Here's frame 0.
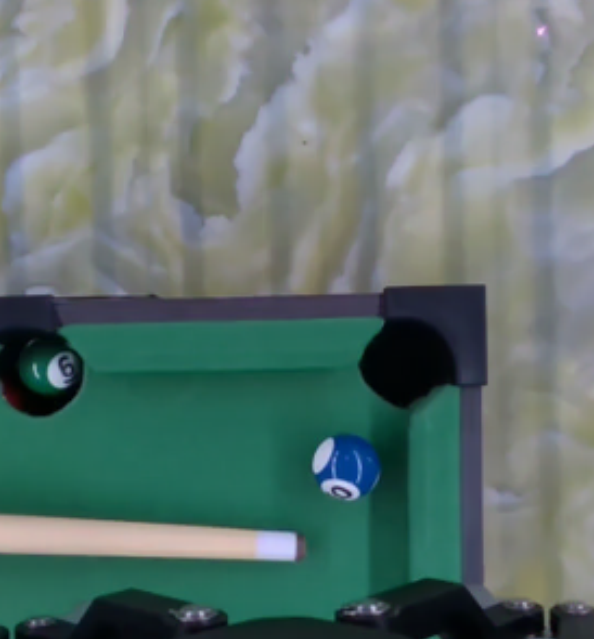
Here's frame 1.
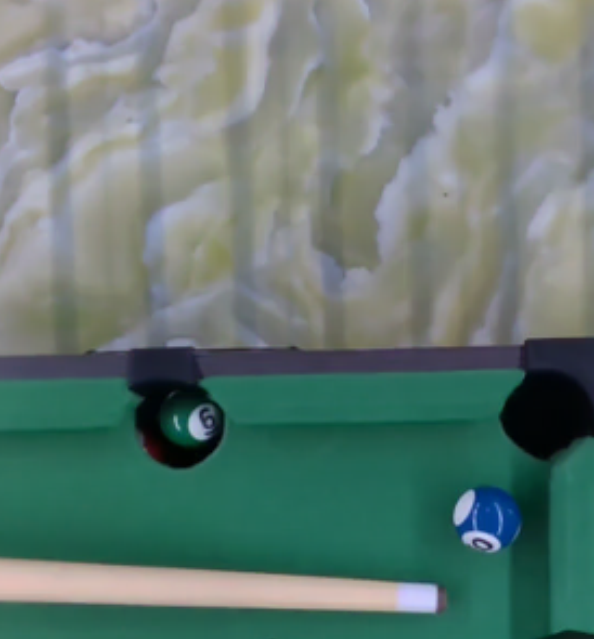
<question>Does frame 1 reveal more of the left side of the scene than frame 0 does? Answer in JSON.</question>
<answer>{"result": "yes"}</answer>
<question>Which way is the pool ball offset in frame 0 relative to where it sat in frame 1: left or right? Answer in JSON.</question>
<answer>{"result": "left"}</answer>
